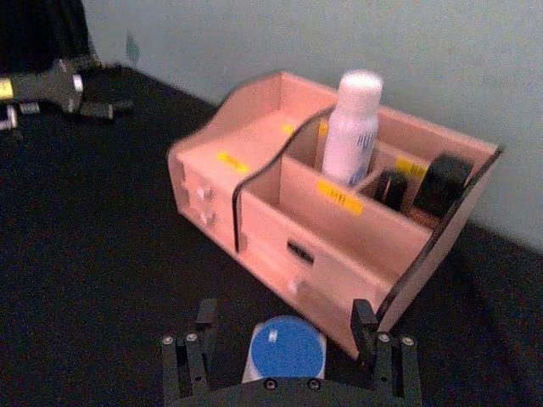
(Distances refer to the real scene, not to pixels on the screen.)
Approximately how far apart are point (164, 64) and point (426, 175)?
2.229 feet

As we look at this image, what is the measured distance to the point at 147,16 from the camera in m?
0.71

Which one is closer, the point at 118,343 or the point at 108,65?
the point at 118,343

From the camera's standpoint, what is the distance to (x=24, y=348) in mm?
289

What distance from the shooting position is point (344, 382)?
0.27 meters

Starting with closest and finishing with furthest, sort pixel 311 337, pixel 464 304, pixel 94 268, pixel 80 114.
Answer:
pixel 311 337, pixel 464 304, pixel 94 268, pixel 80 114

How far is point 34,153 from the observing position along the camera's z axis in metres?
0.53

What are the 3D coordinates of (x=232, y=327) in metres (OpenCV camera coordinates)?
(-0.034, 0.115, 0.309)

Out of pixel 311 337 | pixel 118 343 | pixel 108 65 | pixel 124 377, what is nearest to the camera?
pixel 311 337

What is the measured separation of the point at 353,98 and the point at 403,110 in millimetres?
203

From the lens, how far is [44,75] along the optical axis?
1.305ft

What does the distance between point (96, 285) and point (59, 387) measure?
0.10m

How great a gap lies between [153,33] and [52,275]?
1.910ft

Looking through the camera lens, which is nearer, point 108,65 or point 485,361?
point 485,361

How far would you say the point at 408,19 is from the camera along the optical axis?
37.9 cm

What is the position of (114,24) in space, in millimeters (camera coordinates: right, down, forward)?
(-378, -439, 808)

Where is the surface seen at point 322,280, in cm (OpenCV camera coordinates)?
(4.5, 6.5, 28.5)

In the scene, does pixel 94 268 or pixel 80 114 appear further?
pixel 80 114

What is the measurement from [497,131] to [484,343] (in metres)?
0.23

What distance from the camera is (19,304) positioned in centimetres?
32.2

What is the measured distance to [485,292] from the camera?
0.34 meters

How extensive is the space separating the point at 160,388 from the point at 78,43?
0.97 meters

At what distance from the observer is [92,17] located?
2.850 feet
